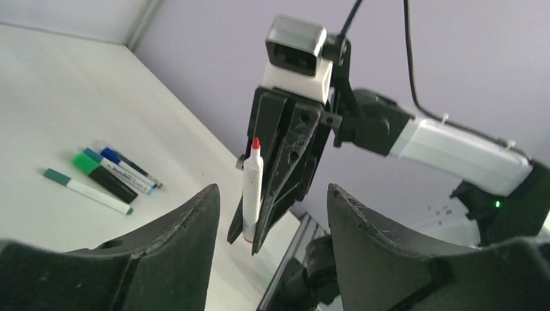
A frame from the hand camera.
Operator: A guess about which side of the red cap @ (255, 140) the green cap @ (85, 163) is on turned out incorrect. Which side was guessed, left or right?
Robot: Right.
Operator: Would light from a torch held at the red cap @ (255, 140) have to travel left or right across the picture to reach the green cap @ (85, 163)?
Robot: Left.
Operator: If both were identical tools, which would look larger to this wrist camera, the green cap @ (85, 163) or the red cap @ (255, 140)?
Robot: The red cap.
